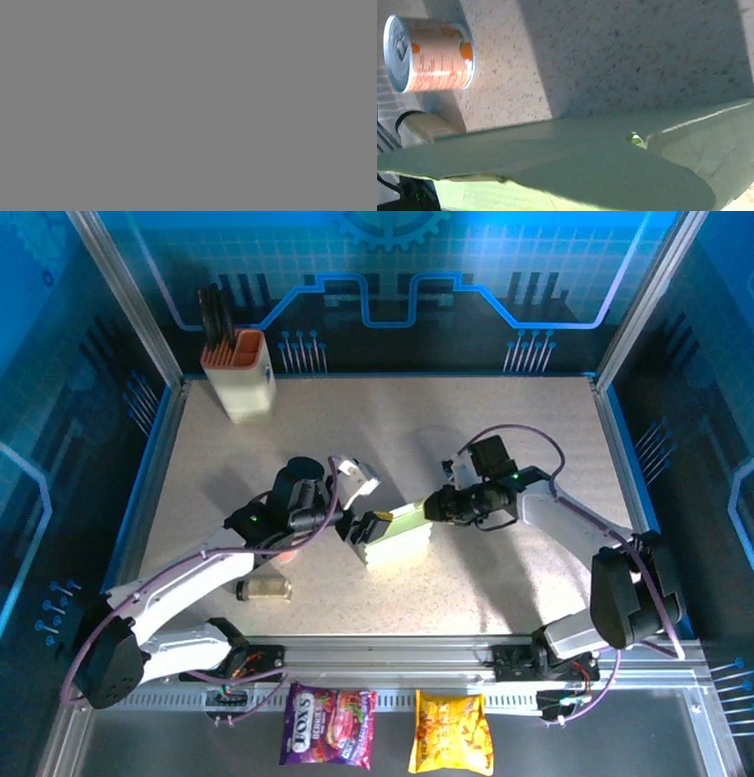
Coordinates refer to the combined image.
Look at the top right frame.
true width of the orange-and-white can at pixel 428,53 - 9.3 centimeters
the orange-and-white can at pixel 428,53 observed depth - 31.0 centimeters
